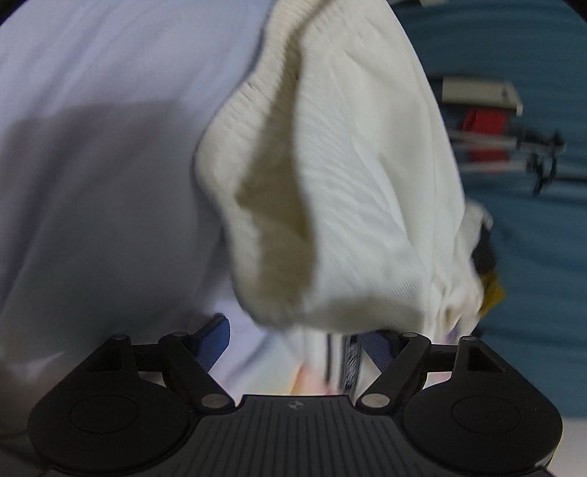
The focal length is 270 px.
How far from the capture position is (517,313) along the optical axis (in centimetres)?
134.2

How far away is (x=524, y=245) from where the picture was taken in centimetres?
123.8

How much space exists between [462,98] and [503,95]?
0.229 meters

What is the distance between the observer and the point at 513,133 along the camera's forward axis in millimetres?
1018

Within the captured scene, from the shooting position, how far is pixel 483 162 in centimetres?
111.4

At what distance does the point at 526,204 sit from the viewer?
1164 millimetres

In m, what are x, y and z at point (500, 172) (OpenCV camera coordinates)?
(1.210, -0.501, 1.219)

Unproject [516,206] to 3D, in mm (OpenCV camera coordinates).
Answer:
(1317, -303, 1218)

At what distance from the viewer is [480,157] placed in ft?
3.834

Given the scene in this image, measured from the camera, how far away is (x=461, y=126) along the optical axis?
3.969 ft

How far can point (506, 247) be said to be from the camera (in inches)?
52.08

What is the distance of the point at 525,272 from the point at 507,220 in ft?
1.173

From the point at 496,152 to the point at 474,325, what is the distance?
35.84 inches

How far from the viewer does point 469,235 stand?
3.738 ft

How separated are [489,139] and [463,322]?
935 millimetres

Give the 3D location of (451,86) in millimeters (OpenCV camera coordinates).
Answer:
(736, -803, 949)
